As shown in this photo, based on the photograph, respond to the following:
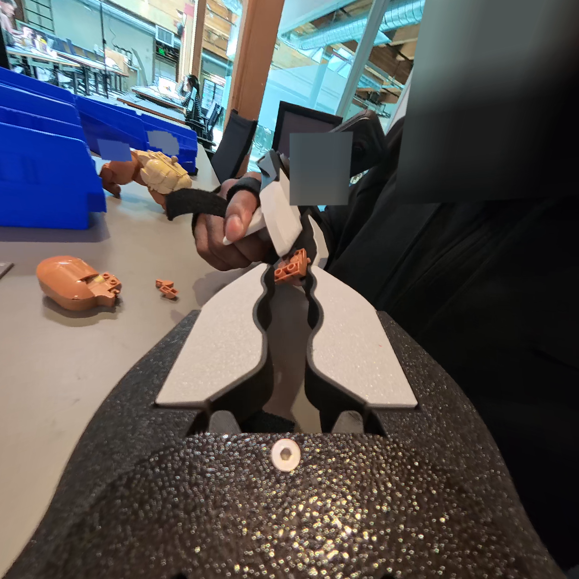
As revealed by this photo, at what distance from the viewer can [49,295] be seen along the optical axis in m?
0.195

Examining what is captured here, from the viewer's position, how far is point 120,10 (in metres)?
4.413

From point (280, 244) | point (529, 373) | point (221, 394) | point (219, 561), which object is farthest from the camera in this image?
point (529, 373)

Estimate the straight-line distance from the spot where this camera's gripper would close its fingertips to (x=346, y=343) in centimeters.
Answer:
7.2

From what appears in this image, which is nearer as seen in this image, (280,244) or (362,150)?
(280,244)

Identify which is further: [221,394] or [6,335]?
[6,335]

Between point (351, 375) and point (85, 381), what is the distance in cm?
18.1

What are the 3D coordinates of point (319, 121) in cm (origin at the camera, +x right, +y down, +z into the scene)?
(10.2, -56.2, 81.4)

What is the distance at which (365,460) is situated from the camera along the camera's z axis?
0.158ft

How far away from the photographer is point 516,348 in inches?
6.57

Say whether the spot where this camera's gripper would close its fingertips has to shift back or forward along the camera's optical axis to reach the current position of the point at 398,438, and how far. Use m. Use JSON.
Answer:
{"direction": "back", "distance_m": 0.087}

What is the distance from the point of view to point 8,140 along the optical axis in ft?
0.698

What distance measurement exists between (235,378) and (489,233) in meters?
0.220

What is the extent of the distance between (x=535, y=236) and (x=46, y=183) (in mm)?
426

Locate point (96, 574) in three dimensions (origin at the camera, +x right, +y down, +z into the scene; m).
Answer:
(-0.028, 0.042, 0.036)

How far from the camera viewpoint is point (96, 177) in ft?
0.865

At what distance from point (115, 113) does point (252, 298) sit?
0.885 m

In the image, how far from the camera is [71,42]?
4.255 metres

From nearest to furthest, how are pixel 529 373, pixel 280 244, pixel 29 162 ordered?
pixel 280 244, pixel 529 373, pixel 29 162

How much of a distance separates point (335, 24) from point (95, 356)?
5160mm

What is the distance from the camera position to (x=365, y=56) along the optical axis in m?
2.448

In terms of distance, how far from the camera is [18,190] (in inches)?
9.39

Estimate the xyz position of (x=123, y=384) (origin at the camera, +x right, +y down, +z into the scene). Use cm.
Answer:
(-4.5, 2.6, 6.6)

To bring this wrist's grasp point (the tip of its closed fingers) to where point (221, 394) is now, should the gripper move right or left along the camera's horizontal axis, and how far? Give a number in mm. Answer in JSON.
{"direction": "left", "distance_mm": 17}

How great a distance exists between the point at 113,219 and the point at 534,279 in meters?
0.454

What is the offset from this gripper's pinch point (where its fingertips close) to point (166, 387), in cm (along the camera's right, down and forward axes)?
(-3.3, 3.7, -7.7)
